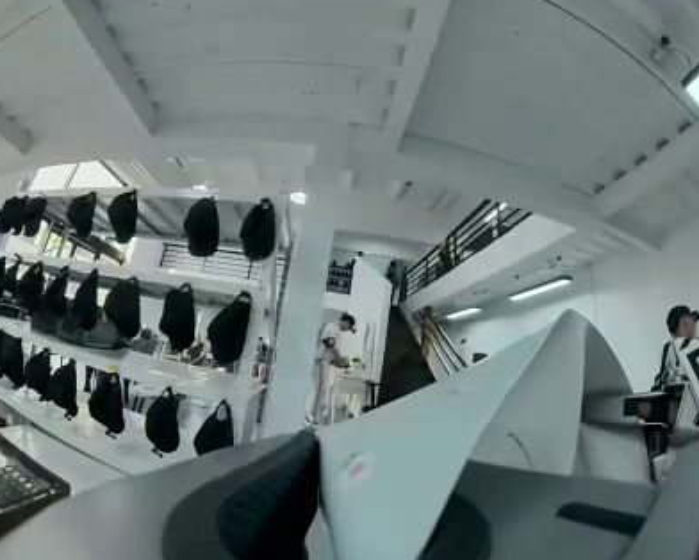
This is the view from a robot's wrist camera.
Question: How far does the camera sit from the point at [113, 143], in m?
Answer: 1.71

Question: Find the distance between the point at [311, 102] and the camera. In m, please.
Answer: 1.71

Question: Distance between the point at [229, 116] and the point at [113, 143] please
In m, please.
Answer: 1.12

